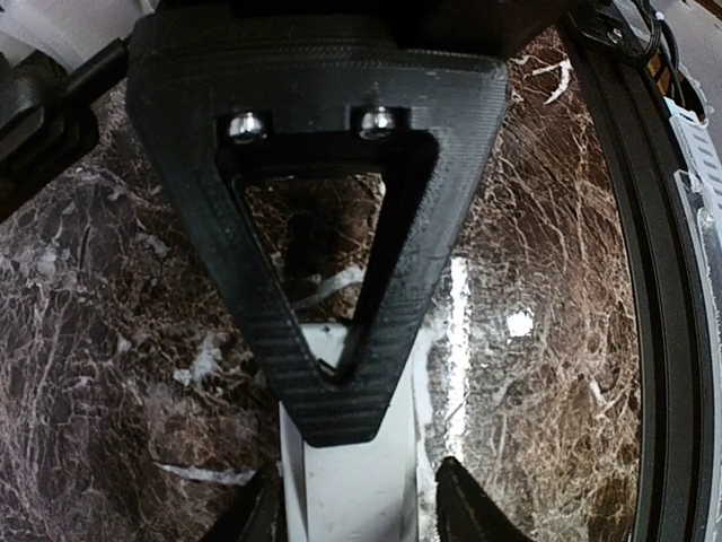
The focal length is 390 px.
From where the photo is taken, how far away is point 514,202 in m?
0.146

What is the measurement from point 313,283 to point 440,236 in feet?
0.225

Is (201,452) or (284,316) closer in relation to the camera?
(284,316)

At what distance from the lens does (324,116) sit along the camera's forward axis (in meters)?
0.056

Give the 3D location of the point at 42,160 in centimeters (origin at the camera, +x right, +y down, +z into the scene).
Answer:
(-7.4, -2.7, 6.9)

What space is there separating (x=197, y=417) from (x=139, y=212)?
0.078 metres

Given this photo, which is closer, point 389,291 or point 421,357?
point 389,291

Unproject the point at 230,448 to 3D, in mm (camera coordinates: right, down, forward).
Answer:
(-38, 55, 108)

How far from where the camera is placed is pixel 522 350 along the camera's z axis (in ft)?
0.415

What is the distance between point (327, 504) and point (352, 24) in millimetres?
98

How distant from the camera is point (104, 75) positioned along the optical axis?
0.065 metres

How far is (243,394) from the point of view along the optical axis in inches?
4.50

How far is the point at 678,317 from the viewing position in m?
0.137

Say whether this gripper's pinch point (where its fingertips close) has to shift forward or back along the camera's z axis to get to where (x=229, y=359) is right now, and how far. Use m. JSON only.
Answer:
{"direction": "forward", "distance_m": 0.025}

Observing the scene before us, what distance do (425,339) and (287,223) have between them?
6.2 cm

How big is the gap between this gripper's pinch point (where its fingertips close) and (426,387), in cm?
3.9

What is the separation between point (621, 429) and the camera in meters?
0.119

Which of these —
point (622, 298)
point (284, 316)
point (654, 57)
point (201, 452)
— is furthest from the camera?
point (654, 57)

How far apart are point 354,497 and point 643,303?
5.74 inches

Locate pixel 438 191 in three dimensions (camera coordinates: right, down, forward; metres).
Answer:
(0.015, -0.014, 0.064)

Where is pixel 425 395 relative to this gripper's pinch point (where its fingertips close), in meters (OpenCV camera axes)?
(0.021, -0.014, 0.027)

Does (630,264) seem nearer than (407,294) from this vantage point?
No

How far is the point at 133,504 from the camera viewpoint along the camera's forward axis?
0.098m

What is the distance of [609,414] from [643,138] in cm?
16.1

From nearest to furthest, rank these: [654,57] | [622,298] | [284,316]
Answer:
[284,316], [622,298], [654,57]

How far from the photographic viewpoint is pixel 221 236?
61 mm

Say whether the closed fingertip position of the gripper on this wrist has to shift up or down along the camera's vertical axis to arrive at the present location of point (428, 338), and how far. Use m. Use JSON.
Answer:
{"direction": "up", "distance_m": 0.032}
